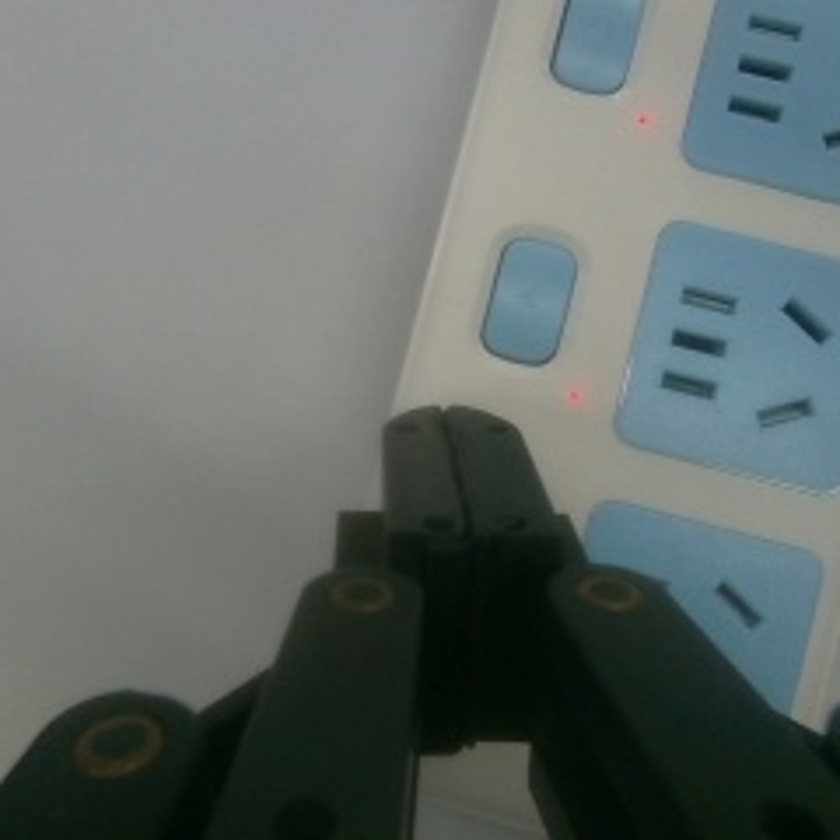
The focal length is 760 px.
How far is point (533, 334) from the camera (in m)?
0.112
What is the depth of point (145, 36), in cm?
14.5
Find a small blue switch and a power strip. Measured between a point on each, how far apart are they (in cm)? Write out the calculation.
Small blue switch: pixel (530, 288), depth ≈ 11.2 cm
Power strip: pixel (680, 267), depth ≈ 11.1 cm
Offset in the image plane ≈ 2.2 cm
Depth offset = 11.2 − 11.1 = 0.1 cm
Distance = √(offset in the image plane² + depth offset²) = √(2.2² + 0.1²) = 2.2 cm
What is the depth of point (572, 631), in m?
0.066
